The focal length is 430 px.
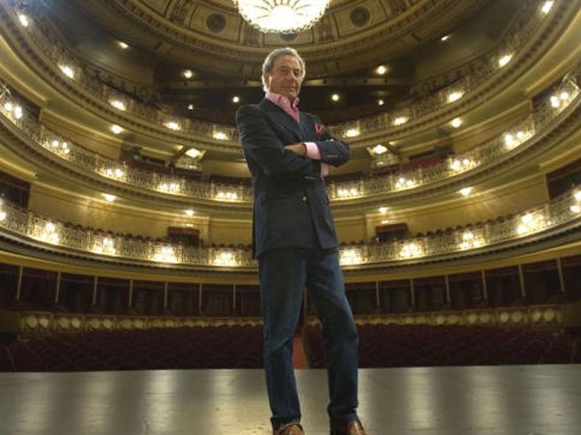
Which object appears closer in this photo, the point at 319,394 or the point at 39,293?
the point at 319,394

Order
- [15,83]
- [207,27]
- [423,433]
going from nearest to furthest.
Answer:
[423,433]
[15,83]
[207,27]

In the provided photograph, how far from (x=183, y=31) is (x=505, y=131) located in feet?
47.7

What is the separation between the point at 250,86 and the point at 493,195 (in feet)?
39.8

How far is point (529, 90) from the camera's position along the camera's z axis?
595 inches

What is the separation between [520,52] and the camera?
13.9 m

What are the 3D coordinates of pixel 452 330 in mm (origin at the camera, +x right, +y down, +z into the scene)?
(3414, 2391, 9152)

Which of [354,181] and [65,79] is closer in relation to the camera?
[65,79]

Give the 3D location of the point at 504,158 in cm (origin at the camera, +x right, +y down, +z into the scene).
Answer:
(703, -194, 1431)

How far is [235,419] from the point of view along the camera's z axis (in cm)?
174

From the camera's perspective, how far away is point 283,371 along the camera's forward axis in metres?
1.52

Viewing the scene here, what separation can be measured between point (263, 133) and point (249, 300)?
17812 mm

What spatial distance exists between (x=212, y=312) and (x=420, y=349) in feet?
45.1

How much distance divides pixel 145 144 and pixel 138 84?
137 inches

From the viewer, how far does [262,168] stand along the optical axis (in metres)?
1.72

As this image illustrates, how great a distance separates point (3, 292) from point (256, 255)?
14.9m

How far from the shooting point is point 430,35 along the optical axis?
65.0 ft

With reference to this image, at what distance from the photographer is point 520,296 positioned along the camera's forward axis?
1506 cm

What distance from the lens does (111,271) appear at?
1616cm

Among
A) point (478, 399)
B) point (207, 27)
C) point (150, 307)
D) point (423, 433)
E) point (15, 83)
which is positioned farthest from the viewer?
point (207, 27)

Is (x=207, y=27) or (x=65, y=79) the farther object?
(x=207, y=27)

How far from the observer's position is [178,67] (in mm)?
21569

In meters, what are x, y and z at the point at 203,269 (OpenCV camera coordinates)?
(-3.43, 2.05, 16.97)
